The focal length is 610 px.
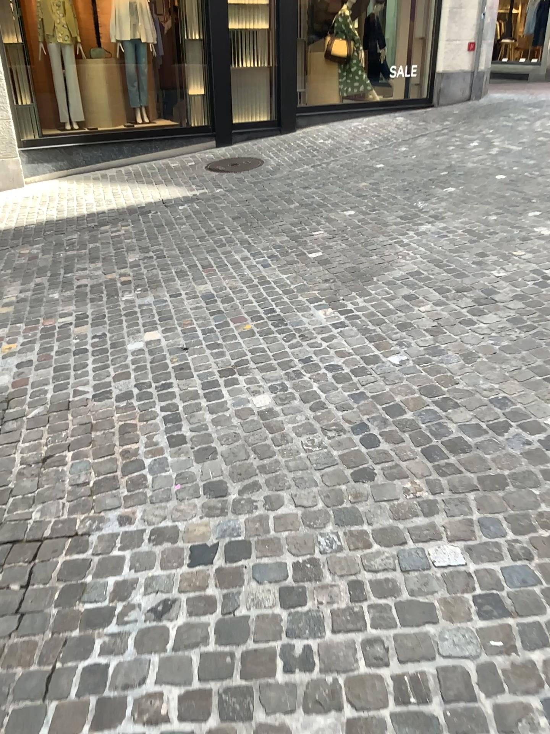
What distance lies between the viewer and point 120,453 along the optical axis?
2.55m

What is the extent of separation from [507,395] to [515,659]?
1277 mm

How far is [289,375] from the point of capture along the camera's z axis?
117 inches

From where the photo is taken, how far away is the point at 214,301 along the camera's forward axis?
13.0ft

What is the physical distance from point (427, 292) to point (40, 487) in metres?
2.41

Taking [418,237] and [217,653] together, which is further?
[418,237]

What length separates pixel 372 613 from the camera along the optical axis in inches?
67.0

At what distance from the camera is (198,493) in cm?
227

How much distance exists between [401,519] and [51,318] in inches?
112

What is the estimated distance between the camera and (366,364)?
2.99 m

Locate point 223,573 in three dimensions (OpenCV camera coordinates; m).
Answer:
(-0.16, 0.67, 1.90)

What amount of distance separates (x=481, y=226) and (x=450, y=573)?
11.3 ft

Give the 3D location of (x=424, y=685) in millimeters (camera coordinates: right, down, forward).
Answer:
(369, 802, 1504)

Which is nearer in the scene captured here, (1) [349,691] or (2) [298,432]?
(1) [349,691]

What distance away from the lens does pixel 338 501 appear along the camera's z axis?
2.15 m

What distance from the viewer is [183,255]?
4.87 meters

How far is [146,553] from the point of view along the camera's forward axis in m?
2.02

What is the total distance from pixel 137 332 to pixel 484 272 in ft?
7.15

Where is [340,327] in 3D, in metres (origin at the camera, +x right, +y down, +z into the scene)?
(0.37, -0.18, 3.40)

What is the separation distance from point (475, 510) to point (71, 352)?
2.41 metres

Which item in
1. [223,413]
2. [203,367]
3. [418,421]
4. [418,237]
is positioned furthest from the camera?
[418,237]

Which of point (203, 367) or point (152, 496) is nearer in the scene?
point (152, 496)

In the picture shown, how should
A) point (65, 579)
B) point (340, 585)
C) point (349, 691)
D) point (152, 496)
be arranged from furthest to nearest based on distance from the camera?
point (152, 496) > point (65, 579) > point (340, 585) > point (349, 691)
